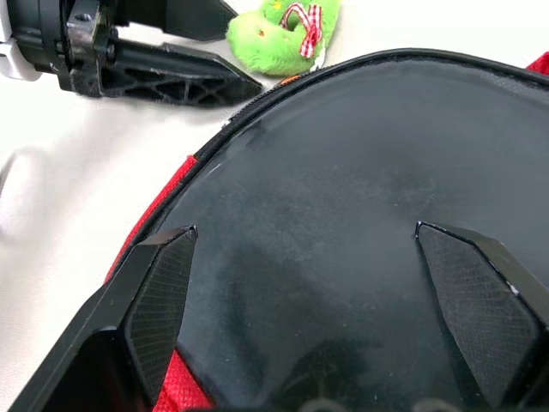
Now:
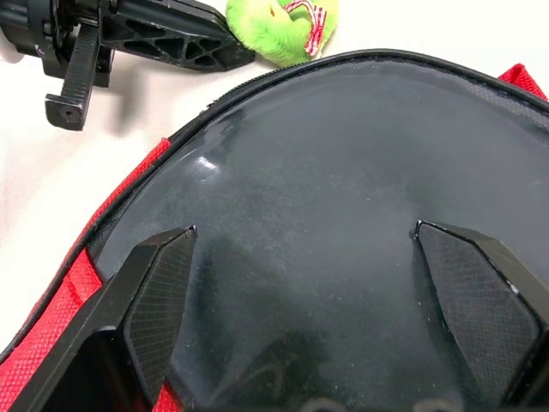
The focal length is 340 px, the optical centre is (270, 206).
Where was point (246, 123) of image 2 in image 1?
[269, 134]
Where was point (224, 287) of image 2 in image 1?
[256, 300]
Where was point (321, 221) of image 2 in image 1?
[349, 228]
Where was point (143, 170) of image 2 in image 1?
[172, 188]
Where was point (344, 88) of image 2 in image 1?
[364, 92]
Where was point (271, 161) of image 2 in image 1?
[295, 171]
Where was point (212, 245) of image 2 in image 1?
[242, 257]
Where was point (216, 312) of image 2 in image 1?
[250, 325]
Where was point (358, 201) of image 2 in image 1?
[385, 206]
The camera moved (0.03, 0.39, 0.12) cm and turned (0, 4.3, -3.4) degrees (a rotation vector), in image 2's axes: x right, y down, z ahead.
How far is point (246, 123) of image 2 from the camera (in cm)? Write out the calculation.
Match in image 1: (269, 134)
Lens distortion: small
Without the rotation = (269, 134) rotated by (0, -4.3, 3.4) degrees = (248, 133)
Disparity in y = 133 - 123 = 10 px
Pixels from centre = 133 - 206 = -73 px
Depth = (focal length * move down - pixels from centre * move ahead) / disparity = (340 * 0.39 - (-73) * 0.12) / 10 = (132.6 - (-8.76)) / 10 = 141.36 / 10 = 14.1 cm
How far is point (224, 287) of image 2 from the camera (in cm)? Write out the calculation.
Match in image 1: (256, 300)
Lens distortion: small
Without the rotation = (256, 300) rotated by (0, -4.3, 3.4) degrees = (225, 299)
Disparity in y = 299 - 287 = 12 px
Pixels from centre = 299 - 206 = 93 px
Depth = (focal length * move down - pixels from centre * move ahead) / disparity = (340 * 0.39 - 93 * 0.12) / 12 = (132.6 - 11.16) / 12 = 121.44 / 12 = 10.1 cm
